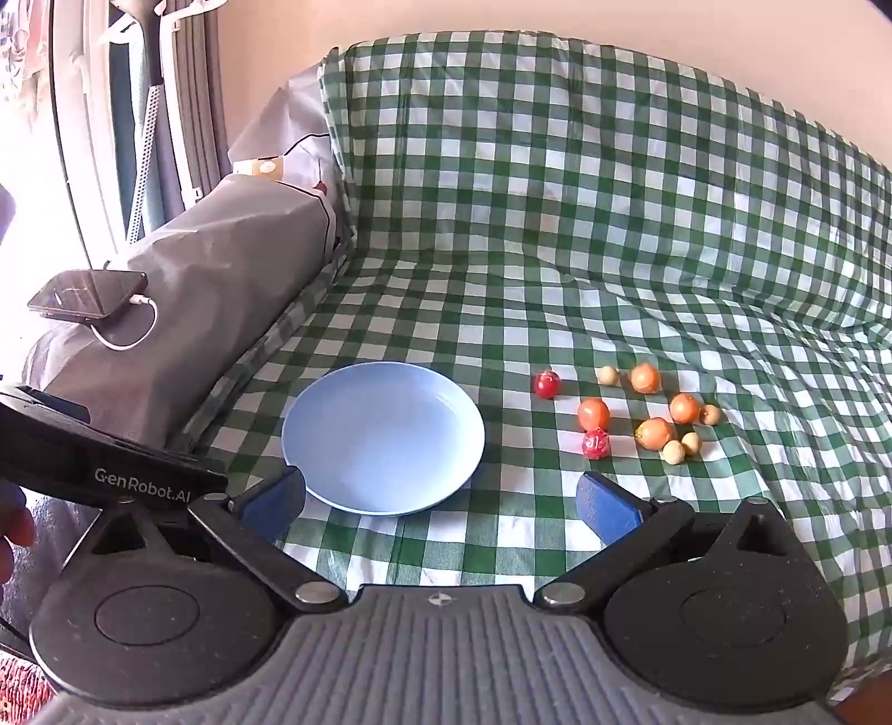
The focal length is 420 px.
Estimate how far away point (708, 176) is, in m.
0.567
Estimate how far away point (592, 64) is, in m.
0.532
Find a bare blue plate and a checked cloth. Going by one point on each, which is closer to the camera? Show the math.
Bare blue plate: pixel (313, 441), depth ~ 39.5 cm
Checked cloth: pixel (558, 223), depth ~ 67.4 cm
Comparison: 39.5 < 67.4
Closer: bare blue plate
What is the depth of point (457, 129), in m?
0.632
